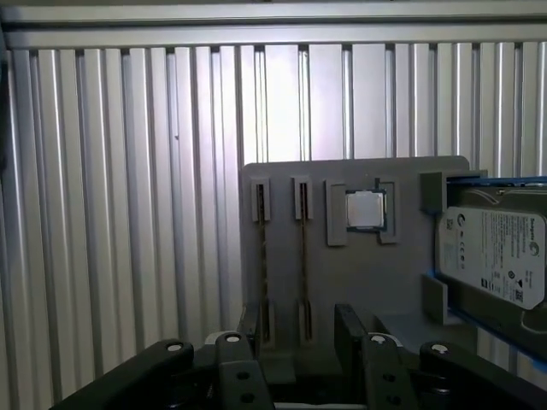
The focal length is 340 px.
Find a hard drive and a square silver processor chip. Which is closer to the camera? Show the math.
Hard drive: pixel (491, 226), depth ~ 22.8 cm
Square silver processor chip: pixel (363, 204), depth ~ 29.4 cm
Comparison: 22.8 < 29.4
Answer: hard drive
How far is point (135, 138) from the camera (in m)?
0.30
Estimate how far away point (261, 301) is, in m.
0.30
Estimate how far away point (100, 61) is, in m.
0.30
